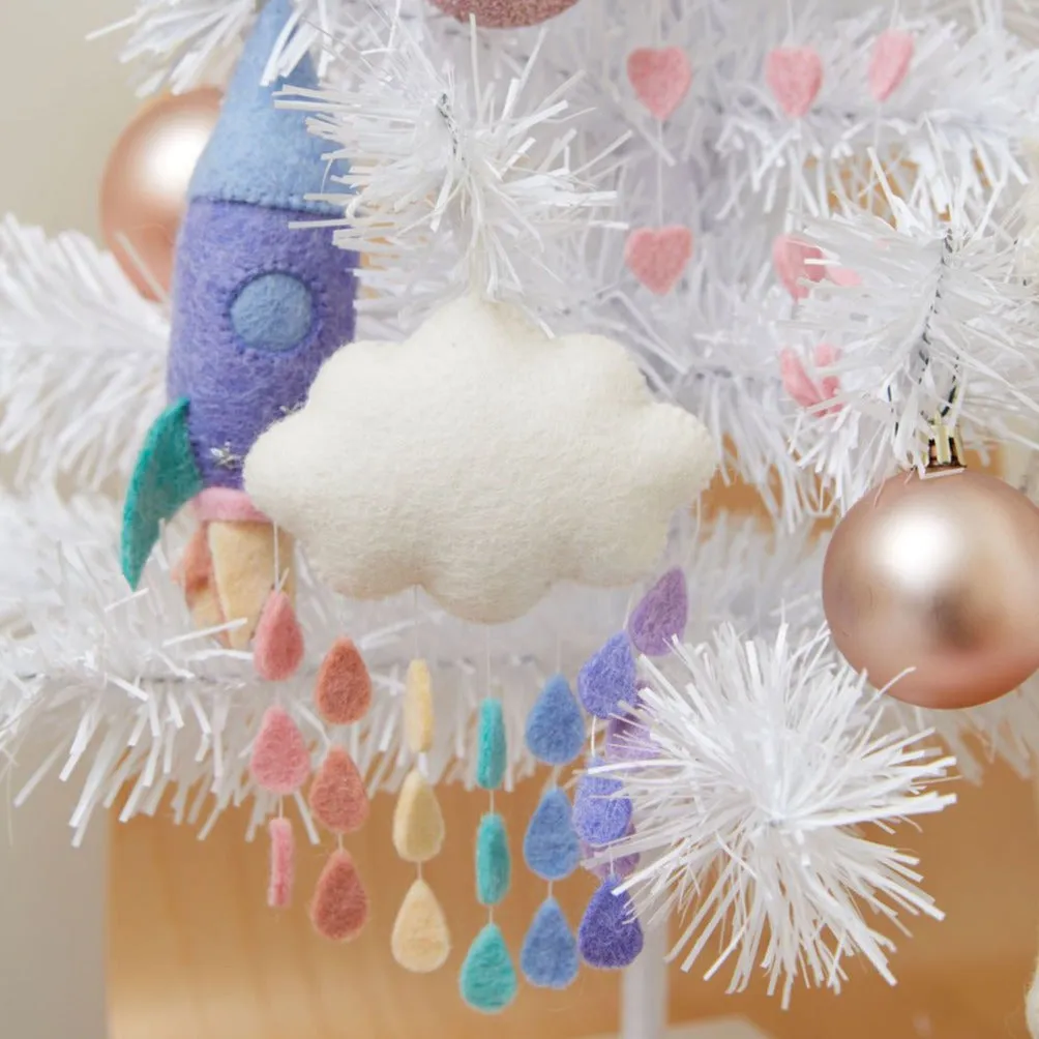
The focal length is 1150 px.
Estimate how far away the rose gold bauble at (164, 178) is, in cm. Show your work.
Opposite edges: (206, 86), (148, 299)
Actual size: about 11.0 cm
Size in pixels = sqrt((206 - 148)^2 + (299 - 86)^2) = 221 px
Distance = focal length * actual size / size in pixels = 1150 * 11.0 / 221 = 57.2 cm
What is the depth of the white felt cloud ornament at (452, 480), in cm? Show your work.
Opposite edges: (244, 462), (715, 462)
Actual size: about 15.6 cm
Size in pixels = 715 - 244 = 471 px
Distance = focal length * actual size / size in pixels = 1150 * 15.6 / 471 = 38.1 cm
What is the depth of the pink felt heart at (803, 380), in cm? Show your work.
Opposite edges: (821, 345), (821, 415)
Actual size: about 2.7 cm
Size in pixels = 415 - 345 = 70 px
Distance = focal length * actual size / size in pixels = 1150 * 2.7 / 70 = 44.4 cm
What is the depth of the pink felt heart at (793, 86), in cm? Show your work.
Opposite edges: (793, 47), (793, 116)
Actual size: about 2.9 cm
Size in pixels = 116 - 47 = 69 px
Distance = focal length * actual size / size in pixels = 1150 * 2.9 / 69 = 48.3 cm
